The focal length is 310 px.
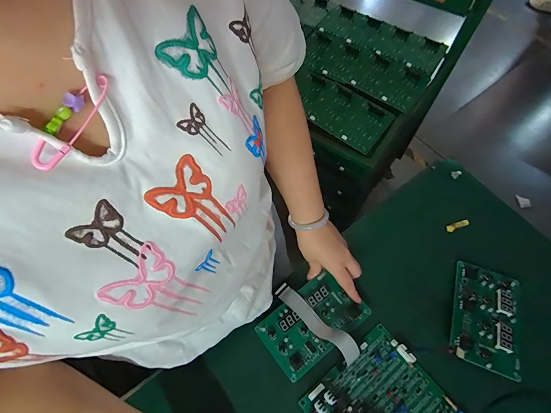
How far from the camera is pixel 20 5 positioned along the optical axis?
0.139 meters

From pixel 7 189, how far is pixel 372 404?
50.9 centimetres

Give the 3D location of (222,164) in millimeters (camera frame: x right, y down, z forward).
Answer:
(-37, -29, 219)

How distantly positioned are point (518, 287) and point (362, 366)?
1.018 feet

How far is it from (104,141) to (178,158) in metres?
0.043

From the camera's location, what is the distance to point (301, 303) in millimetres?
502

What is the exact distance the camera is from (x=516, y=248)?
22.30 inches

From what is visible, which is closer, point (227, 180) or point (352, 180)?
point (227, 180)

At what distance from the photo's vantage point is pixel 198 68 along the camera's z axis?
193 mm

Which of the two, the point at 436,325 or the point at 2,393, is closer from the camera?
the point at 2,393

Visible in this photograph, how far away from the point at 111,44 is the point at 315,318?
0.439 meters

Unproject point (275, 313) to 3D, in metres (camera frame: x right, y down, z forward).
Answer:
(0.000, 0.175, 0.512)

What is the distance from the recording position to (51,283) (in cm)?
17.2

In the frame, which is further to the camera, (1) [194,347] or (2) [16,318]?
(1) [194,347]

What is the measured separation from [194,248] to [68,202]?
8.3 cm

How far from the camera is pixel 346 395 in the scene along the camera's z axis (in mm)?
468

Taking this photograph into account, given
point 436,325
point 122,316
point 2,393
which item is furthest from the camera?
point 436,325

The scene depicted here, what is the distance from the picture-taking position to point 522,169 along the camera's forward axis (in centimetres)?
160.5

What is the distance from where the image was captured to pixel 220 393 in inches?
18.92

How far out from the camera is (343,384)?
47.6 centimetres

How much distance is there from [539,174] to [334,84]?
50.96 inches

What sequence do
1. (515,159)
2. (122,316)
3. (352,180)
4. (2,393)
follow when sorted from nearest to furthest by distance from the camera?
(122,316), (2,393), (352,180), (515,159)

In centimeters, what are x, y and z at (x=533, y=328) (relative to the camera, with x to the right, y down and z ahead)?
(41.9, 19.8, 50.8)
